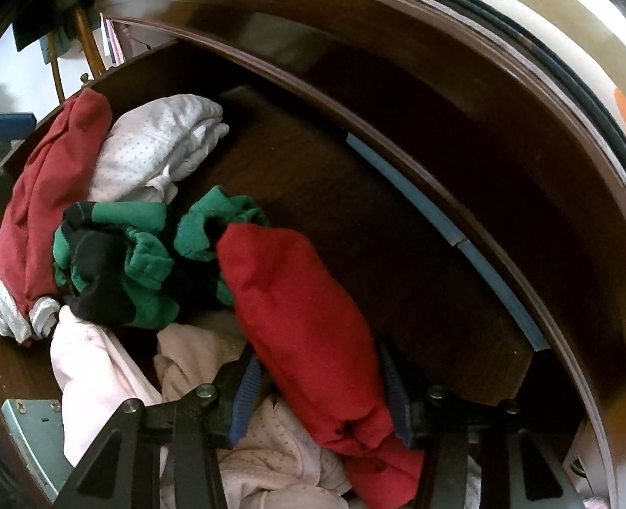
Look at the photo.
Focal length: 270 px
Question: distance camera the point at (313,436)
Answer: Looks like 0.089 meters.

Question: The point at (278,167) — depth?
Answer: Depth: 0.193 meters.

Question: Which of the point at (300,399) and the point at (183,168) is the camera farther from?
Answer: Looks like the point at (183,168).

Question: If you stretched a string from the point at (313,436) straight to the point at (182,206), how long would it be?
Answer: approx 0.169 meters

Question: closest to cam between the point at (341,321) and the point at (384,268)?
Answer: The point at (341,321), it seems.

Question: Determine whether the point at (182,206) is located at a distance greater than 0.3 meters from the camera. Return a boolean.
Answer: False

